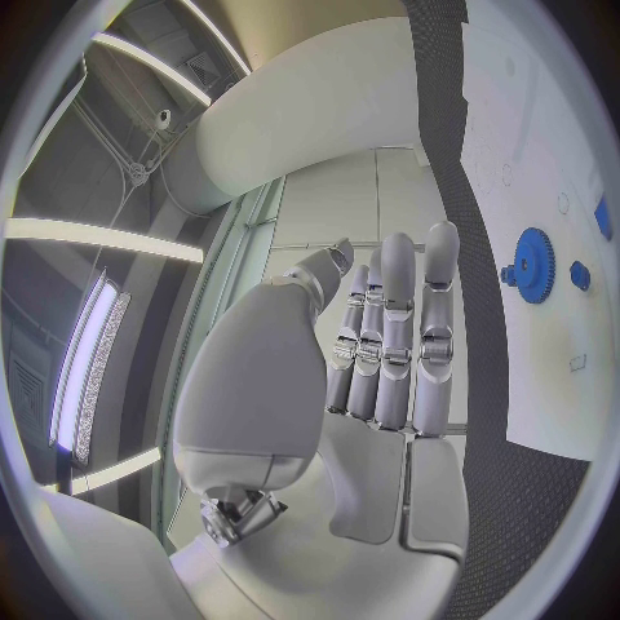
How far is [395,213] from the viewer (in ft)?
3.303

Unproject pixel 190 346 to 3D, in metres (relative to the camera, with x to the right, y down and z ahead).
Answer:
(-1.140, 0.250, 1.399)

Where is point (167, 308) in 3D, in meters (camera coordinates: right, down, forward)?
(-1.401, -0.041, 1.355)

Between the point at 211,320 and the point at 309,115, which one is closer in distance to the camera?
the point at 309,115

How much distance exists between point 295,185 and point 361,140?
73.5cm

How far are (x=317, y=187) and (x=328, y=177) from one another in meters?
0.122

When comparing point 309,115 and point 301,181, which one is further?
point 301,181

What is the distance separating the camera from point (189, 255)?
1.162 metres

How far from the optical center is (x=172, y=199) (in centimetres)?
127.7

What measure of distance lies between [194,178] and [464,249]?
177.3cm

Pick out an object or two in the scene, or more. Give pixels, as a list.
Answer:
- gear (532, 265)
- board (543, 129)

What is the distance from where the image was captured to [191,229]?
146.5 centimetres

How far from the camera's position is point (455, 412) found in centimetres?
69.5

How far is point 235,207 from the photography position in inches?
63.15

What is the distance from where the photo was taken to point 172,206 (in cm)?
129.0

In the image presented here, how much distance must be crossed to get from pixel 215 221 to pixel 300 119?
1.165m

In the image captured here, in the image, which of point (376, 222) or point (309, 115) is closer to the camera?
point (309, 115)

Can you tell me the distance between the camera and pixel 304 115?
0.740 m
